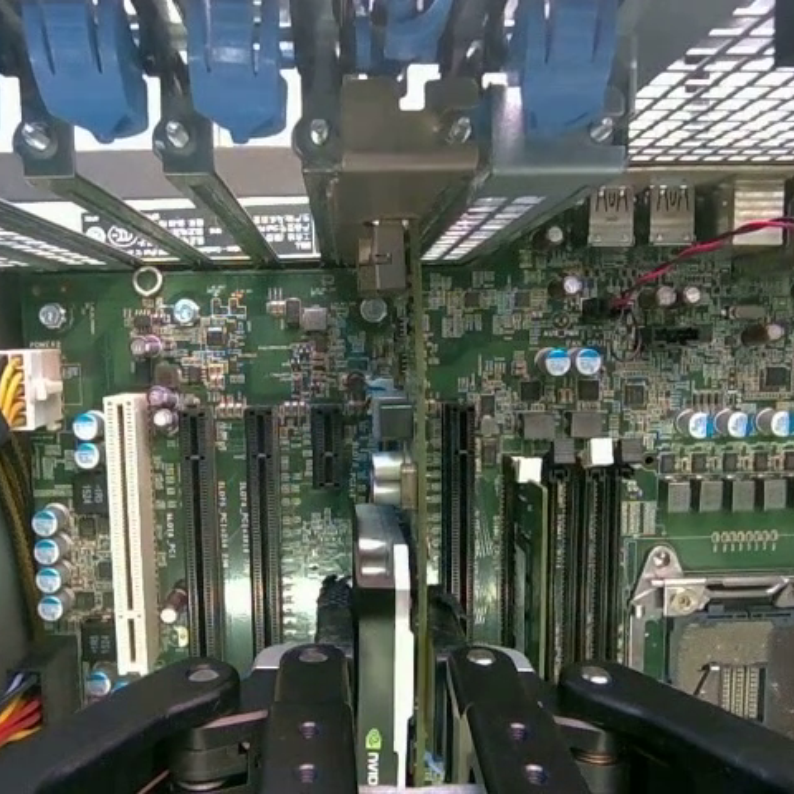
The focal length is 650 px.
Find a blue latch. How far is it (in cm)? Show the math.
Pixel: (235, 65)
Edges: (188, 74), (281, 66)
Size in pixels = √((281 − 188)² + (74 − 66)²) = 93 px
Physical size ≈ 1.2 cm
Distance = focal length × physical size ÷ size in pixels = 650 × 1.2 ÷ 93 = 8.4 cm
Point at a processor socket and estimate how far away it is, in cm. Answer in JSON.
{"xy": [751, 647], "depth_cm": 21.3}
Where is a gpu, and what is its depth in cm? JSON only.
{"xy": [384, 579], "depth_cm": 13.2}
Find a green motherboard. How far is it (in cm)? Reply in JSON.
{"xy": [270, 330], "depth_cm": 20.4}
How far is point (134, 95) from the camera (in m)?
0.084
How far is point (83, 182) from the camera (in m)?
0.101
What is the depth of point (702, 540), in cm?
21.1
